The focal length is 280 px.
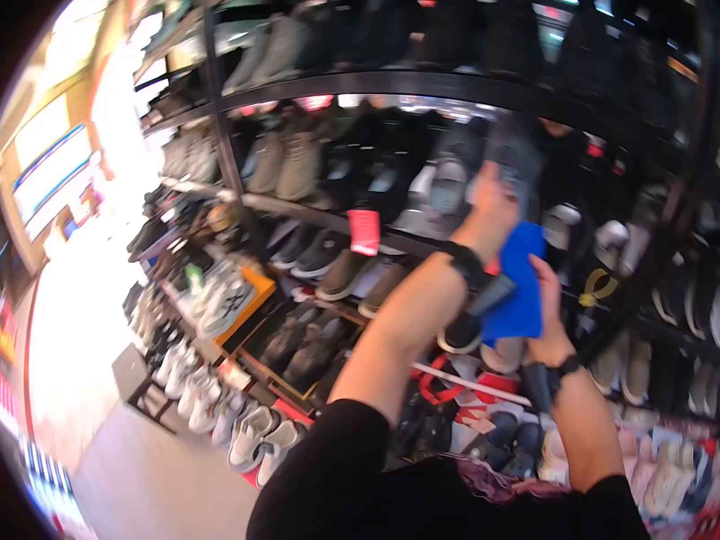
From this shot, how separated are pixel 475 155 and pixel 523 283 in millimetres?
274

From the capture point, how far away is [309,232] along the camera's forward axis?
87.1 centimetres

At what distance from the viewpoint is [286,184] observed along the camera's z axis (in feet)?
2.209

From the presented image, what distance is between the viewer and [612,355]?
45.4 centimetres

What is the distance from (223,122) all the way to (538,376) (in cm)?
91.5

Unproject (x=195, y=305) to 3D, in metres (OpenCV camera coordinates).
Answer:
(-0.626, 0.129, 0.909)

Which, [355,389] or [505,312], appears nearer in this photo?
[355,389]

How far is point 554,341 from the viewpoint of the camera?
29.6 centimetres

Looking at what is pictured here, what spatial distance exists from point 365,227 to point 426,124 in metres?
0.319

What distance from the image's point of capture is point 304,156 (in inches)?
25.23

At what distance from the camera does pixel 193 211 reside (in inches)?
44.06

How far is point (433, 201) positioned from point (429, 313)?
0.285m

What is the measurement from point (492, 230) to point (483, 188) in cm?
7.4

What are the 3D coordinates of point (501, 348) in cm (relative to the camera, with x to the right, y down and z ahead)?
(32.2, 18.3, 56.0)

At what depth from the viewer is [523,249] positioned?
0.347 metres

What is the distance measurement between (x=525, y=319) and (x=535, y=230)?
0.138 meters

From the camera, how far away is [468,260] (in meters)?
0.319

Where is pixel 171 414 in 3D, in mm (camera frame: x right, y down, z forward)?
(-1136, 816, 1177)

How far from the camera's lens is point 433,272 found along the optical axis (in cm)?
32.1
